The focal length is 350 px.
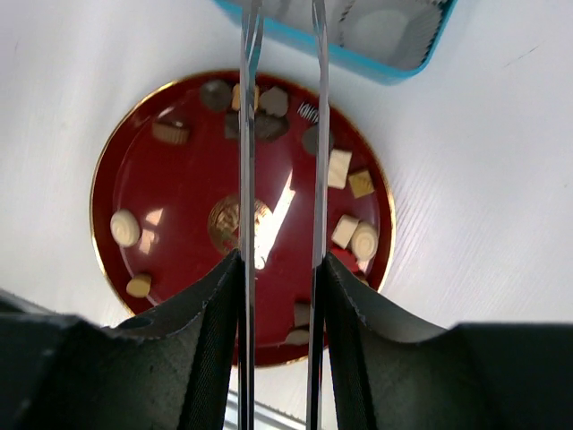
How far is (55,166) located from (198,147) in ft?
0.526

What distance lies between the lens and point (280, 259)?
0.366 m

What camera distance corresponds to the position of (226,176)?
0.351 meters

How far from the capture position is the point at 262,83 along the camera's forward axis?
313mm

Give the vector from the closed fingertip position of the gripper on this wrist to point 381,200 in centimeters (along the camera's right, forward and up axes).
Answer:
(9.1, 17.8, 3.2)

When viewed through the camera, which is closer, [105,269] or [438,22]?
[438,22]

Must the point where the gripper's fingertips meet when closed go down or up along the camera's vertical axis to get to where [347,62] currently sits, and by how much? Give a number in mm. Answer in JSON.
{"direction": "up", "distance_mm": 142}

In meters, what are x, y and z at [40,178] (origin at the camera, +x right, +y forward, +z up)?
(-0.266, 0.374, 0.039)

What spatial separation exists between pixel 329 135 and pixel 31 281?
1.248 feet

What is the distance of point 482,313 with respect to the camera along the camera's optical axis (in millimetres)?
362

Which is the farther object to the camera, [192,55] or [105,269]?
[105,269]

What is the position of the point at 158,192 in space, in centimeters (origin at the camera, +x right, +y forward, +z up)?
(-13.3, 36.2, 2.3)

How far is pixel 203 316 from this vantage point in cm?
8.0

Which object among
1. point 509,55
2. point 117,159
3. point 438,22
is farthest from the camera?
point 117,159

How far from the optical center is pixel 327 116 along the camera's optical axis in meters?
0.307

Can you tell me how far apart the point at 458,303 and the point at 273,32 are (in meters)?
0.317

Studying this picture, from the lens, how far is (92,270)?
395 millimetres

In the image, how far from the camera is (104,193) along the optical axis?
1.166 ft

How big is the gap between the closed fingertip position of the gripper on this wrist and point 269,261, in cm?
22.1

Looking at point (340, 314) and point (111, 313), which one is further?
point (111, 313)

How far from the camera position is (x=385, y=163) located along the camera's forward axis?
335 mm

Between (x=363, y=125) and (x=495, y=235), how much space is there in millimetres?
168

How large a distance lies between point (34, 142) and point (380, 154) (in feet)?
1.172

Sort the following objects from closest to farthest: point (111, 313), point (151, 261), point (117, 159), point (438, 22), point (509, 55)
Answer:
point (438, 22) → point (509, 55) → point (117, 159) → point (151, 261) → point (111, 313)

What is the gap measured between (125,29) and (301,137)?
0.196m

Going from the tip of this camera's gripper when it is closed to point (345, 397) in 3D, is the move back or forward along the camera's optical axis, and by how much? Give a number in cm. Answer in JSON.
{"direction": "back", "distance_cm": 7.0}

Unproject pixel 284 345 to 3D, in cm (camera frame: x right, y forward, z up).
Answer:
(-0.4, 38.4, -14.3)
